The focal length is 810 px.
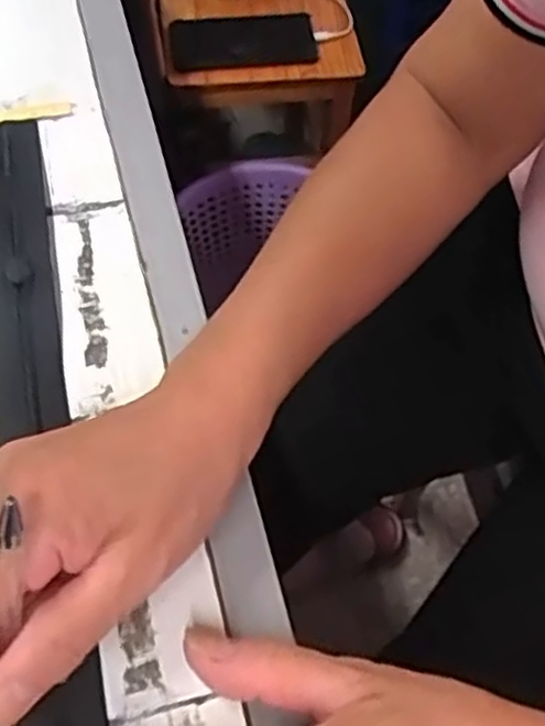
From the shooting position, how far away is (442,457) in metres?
0.536

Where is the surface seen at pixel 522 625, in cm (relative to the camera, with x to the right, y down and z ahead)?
(14.9, 15.4, 50.2)

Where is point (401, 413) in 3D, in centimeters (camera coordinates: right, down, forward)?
(8.5, 3.1, 54.0)

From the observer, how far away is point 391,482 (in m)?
0.538

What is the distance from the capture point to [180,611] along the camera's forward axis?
12.48 inches

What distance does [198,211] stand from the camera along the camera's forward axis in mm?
999

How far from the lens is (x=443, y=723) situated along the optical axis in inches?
11.09

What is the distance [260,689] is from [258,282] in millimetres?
155

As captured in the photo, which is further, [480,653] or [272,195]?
[272,195]

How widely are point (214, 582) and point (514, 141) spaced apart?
0.813ft

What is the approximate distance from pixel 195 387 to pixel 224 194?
72.9 cm

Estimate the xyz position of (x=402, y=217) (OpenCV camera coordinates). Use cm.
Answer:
(6.0, -6.8, 36.8)

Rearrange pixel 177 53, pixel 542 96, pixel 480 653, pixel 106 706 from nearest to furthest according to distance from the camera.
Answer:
pixel 106 706
pixel 542 96
pixel 480 653
pixel 177 53

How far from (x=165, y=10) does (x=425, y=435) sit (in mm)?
640

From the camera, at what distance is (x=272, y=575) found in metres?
0.330

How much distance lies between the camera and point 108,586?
26.7 cm

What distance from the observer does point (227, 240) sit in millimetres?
1031

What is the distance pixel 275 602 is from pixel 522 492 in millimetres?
250

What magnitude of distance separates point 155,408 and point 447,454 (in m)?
0.287

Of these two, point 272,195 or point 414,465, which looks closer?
point 414,465

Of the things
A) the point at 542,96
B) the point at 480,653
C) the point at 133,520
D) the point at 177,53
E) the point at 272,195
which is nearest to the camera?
the point at 133,520

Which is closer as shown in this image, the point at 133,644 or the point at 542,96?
the point at 133,644

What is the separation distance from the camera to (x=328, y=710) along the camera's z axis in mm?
289
